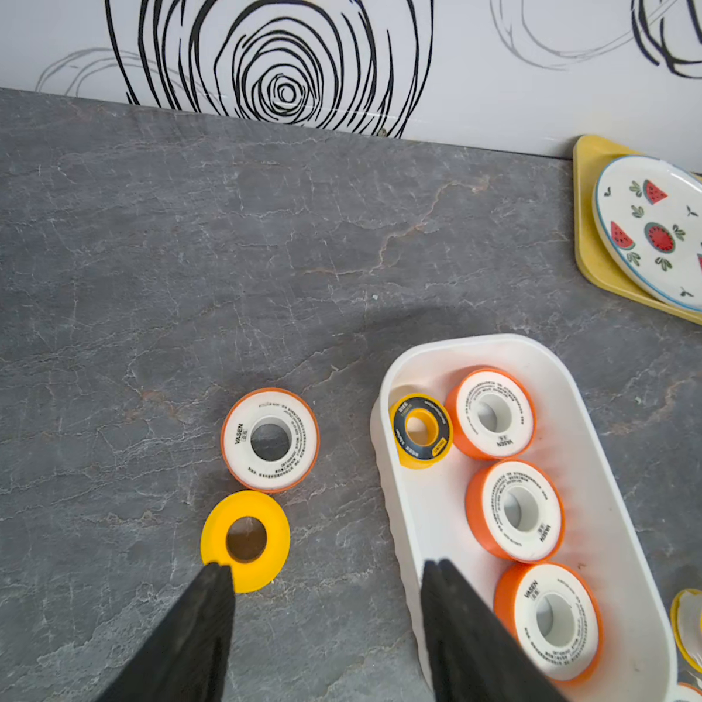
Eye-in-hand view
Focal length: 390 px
1. Swiping the yellow spool seen at (250, 503) away from the gripper: right or left, from the camera's view?
left
2. So that the arms' paths don't cross, which object should the right-hand arm in the image handle, the orange-and-white spool seen at (488, 393) or the yellow spool seen at (250, 503)?
the orange-and-white spool
3. If you had to nudge the orange-and-white spool seen at (488, 393) into the gripper's reach, which direction, left or right, in the camera frame would you nudge it?
left
